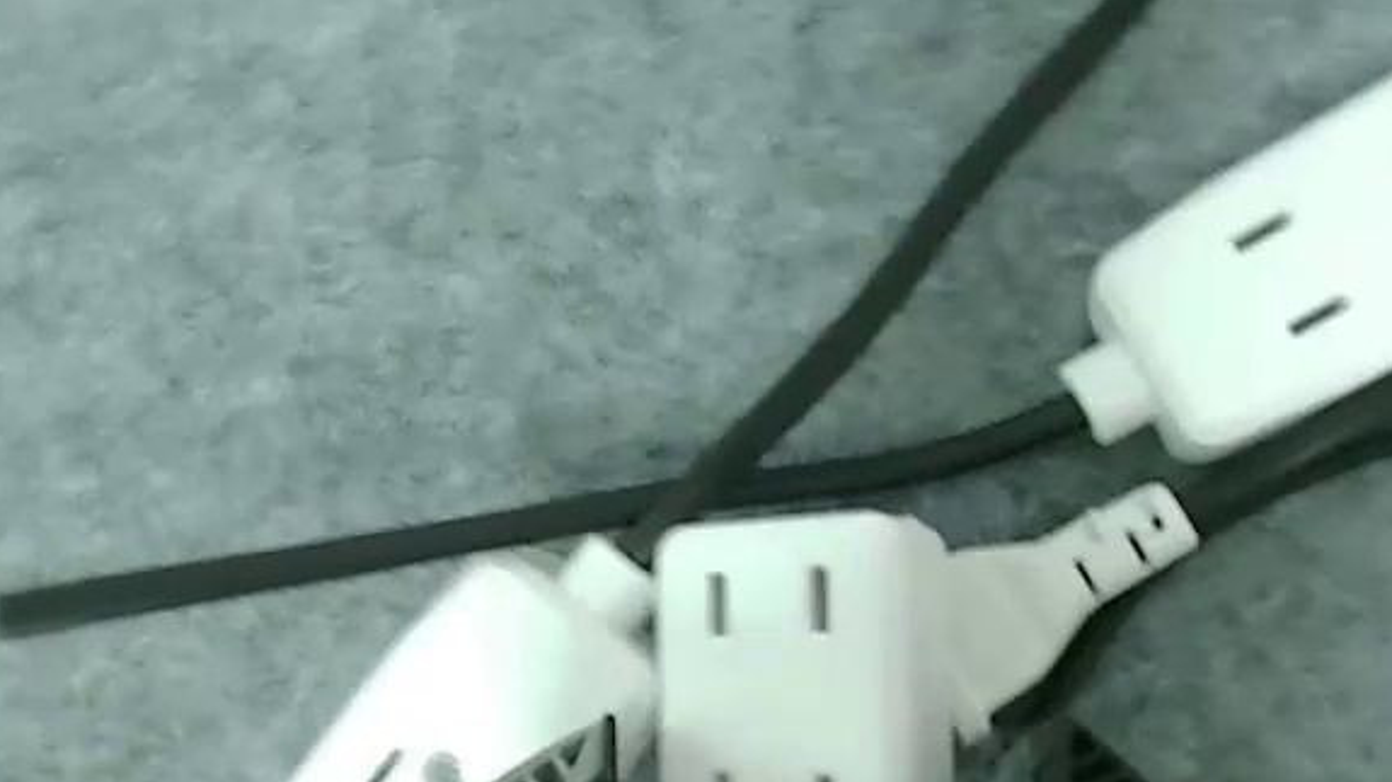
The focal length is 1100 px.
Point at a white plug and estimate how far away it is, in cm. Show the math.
Position in the image: (1349, 250)
Opposite edges: (1249, 161), (1372, 378)
Size in pixels = √((1372 − 1249)² + (378 − 161)²) = 249 px
Real size ≈ 3.1 cm
Distance from the camera = focal length × real size / size in pixels = 1100 × 3.1 / 249 = 13.7 cm
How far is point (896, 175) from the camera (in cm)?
15.9
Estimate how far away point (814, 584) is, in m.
0.128
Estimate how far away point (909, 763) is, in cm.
12.7
